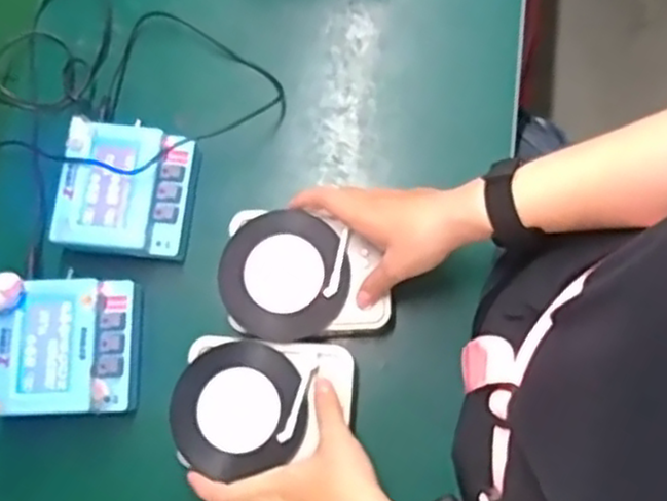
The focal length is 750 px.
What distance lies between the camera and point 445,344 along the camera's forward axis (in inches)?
24.89

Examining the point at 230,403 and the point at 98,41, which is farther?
the point at 98,41

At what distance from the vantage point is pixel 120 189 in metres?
0.62

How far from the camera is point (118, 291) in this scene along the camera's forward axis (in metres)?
0.62

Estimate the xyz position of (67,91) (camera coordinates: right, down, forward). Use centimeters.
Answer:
(-23.1, -13.9, 66.8)

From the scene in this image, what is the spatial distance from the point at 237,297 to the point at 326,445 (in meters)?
0.14

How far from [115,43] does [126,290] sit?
0.23 m

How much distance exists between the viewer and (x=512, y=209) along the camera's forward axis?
0.49 m

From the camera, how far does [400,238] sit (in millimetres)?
542

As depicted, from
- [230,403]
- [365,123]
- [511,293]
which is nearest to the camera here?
[511,293]

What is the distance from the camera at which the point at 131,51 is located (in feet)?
2.23

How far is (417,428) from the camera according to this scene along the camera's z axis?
0.63m

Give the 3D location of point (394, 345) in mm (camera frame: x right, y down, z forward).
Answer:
(51, 79, 634)

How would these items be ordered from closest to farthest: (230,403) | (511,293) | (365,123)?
(511,293) → (230,403) → (365,123)

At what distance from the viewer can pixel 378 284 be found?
1.879ft

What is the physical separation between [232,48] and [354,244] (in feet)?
0.73

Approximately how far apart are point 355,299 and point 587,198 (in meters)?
0.21

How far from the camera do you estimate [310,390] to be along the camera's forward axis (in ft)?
1.89

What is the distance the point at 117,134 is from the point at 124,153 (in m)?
0.02

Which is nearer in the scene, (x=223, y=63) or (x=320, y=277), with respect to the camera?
(x=320, y=277)

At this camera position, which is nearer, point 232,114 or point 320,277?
point 320,277

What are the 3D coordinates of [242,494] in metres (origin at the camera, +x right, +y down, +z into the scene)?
(-0.064, 0.171, 0.546)

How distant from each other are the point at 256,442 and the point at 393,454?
0.403ft
